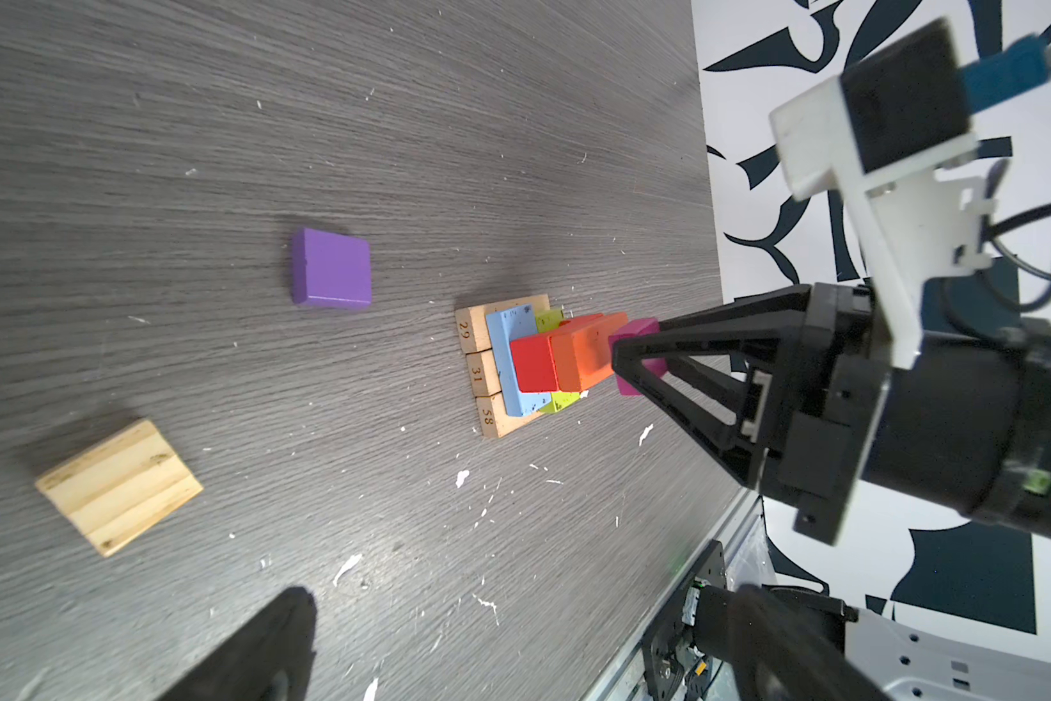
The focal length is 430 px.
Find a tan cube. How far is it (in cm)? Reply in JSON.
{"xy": [119, 484], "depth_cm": 13.7}
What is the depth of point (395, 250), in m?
0.231
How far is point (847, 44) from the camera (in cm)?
54.2
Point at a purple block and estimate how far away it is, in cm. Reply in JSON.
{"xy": [329, 267], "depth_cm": 18.9}
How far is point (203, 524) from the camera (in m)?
0.164
